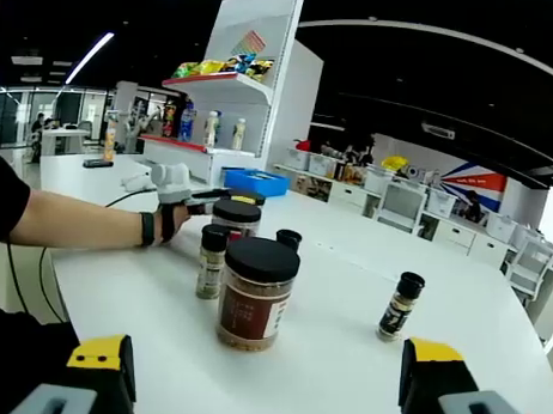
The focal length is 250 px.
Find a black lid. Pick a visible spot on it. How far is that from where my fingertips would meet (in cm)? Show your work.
Where the fingertips would meet: at (289, 322), depth ≈ 12.8 cm
Black lid: at (260, 260), depth ≈ 26.2 cm
Forward = object depth - fingertip depth = 26.2 - 12.8 = 13.4 cm
Right of the fingertips ≈ -2.0 cm
Down from the fingertips ≈ -1.3 cm
Straight-line distance = √(forward² + right² + down²) = √(13.4² + (-2.0)² + (-1.3)²) = 13.6 cm
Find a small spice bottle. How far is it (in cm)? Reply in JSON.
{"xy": [412, 284], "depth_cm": 30.6}
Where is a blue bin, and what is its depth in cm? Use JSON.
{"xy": [249, 180], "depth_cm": 104.8}
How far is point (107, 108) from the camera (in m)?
5.11
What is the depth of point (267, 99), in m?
1.24
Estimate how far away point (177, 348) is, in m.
0.26
